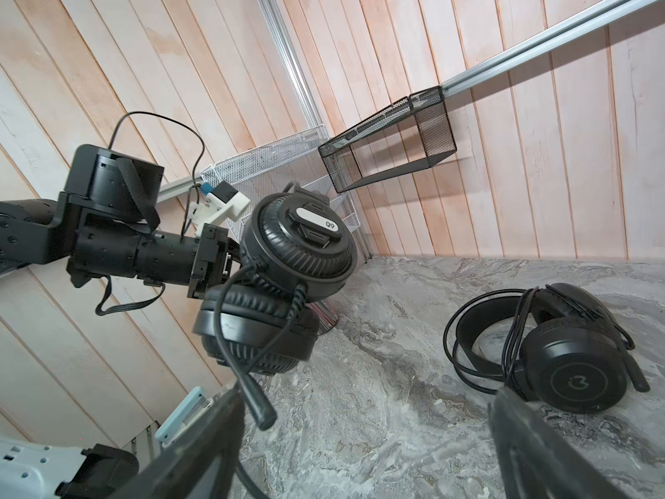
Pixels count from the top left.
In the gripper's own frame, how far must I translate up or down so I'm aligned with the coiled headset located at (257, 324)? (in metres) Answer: It's 0.052 m down in the gripper's frame.
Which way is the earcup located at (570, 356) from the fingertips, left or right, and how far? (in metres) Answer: From here, 0.215 m right.
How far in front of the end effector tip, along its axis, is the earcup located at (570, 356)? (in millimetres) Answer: 146 mm more.
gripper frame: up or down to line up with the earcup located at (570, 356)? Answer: You'd move down.
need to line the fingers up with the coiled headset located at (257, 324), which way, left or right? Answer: The answer is left.
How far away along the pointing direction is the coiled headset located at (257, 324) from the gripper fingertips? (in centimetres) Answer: 9.5 cm forward.
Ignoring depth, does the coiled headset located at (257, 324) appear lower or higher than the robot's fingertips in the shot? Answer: The coiled headset located at (257, 324) is higher in the shot.
